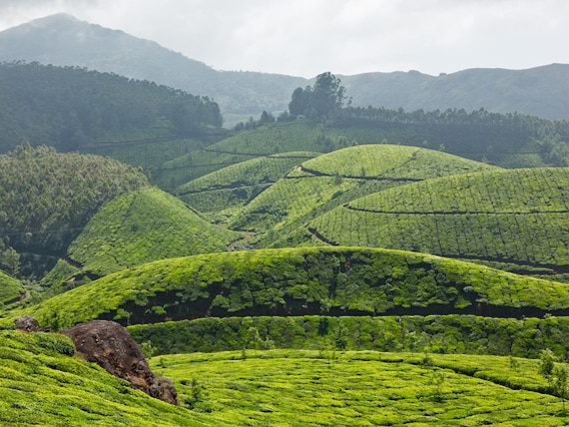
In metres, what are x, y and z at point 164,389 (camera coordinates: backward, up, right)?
(-47.29, -17.40, -11.84)

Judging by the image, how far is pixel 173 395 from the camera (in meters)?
48.3

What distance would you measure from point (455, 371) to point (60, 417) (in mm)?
63936

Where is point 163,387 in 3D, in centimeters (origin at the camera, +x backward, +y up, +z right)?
(-4726, -1719, -1193)

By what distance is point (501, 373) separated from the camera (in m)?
73.4

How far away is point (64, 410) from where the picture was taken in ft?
102

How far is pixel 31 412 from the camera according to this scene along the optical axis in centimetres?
2899

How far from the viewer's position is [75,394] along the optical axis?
34.4 metres

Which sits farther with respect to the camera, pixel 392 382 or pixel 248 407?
pixel 392 382

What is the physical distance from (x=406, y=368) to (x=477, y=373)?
10801mm

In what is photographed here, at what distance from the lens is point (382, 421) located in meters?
54.6

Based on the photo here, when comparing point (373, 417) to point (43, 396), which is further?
point (373, 417)

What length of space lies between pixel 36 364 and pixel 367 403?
1570 inches

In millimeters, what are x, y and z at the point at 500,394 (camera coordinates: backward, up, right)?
(-64317, -24486, 29257)

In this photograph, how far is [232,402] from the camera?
174 feet

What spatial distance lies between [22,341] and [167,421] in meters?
14.6

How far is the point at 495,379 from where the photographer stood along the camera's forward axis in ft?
234

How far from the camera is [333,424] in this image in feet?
169

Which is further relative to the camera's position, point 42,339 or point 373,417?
point 373,417

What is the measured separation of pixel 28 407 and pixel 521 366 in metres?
74.3

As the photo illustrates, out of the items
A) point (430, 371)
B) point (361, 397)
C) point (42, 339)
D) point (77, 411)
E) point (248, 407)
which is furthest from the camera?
point (430, 371)

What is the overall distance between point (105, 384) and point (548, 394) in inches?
2269

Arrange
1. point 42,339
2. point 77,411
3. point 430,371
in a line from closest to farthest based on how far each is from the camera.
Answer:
point 77,411 → point 42,339 → point 430,371
